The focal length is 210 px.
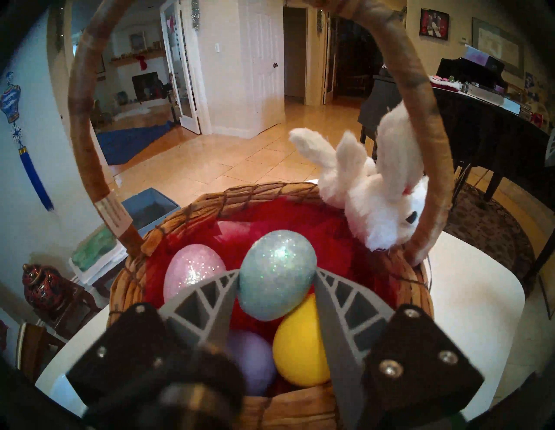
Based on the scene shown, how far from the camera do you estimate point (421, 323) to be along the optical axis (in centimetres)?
6.4

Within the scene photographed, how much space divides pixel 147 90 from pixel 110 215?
572.4 cm

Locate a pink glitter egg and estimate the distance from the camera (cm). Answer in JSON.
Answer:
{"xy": [191, 273], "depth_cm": 11.4}

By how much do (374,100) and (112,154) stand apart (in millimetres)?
3411

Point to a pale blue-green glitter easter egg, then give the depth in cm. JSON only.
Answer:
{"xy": [277, 272], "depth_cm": 10.7}

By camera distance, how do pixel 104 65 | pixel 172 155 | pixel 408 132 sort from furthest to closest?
pixel 104 65
pixel 172 155
pixel 408 132

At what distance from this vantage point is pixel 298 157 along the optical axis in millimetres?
2471

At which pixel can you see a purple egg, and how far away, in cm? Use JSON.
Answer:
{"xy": [248, 357], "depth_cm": 10.3}

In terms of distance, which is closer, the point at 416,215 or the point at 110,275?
the point at 416,215

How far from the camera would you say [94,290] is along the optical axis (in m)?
0.906

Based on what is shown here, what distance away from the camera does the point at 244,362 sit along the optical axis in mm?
100

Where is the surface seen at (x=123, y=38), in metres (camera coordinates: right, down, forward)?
(-3.419, -3.939, 3.566)

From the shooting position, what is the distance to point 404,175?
0.107 meters

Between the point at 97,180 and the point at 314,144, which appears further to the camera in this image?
the point at 314,144

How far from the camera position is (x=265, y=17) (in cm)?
242.2

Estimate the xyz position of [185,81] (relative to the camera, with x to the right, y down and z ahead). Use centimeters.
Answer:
(-133.9, -195.7, 281.8)

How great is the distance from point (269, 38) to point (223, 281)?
11.780 ft

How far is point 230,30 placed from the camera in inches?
85.88

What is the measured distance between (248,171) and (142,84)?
421.4 centimetres

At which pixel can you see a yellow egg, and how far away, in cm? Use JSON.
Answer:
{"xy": [300, 342], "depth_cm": 9.9}

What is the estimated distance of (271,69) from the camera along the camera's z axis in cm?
293.9
